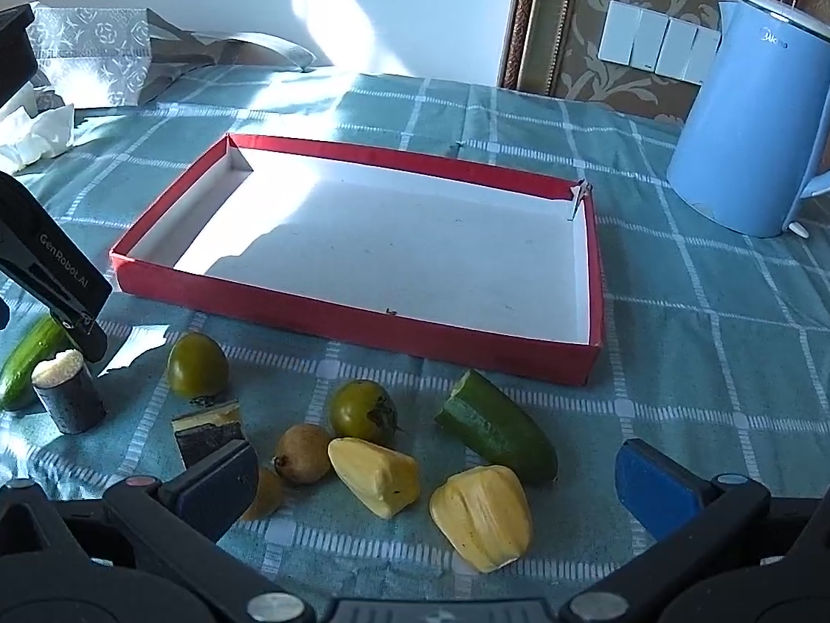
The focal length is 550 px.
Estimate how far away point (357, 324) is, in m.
0.32
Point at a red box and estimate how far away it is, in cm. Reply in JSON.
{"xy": [268, 229], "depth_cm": 40.2}
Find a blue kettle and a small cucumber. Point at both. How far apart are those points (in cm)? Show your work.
Blue kettle: pixel (752, 139), depth ≈ 45.5 cm
Small cucumber: pixel (478, 412), depth ≈ 27.4 cm
Difference in the image plane ≈ 35.9 cm
Depth difference = 45.5 - 27.4 = 18.1 cm
Total distance = √(difference in the image plane² + depth difference²) = √(35.9² + 18.1²) = 40.2 cm
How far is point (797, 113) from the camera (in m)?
0.42
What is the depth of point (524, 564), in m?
0.24
